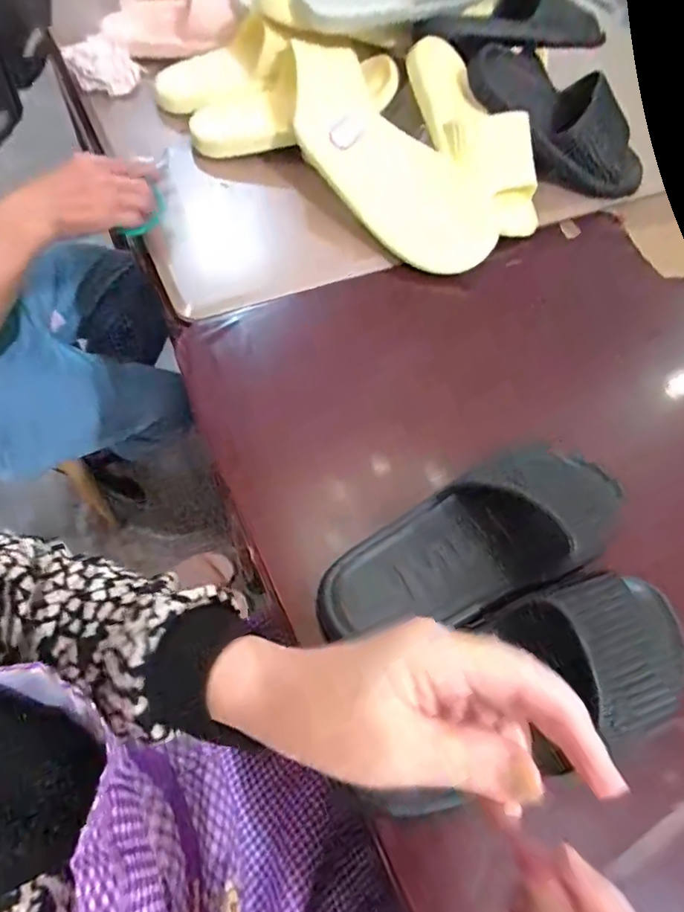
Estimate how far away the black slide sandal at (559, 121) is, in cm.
67.8
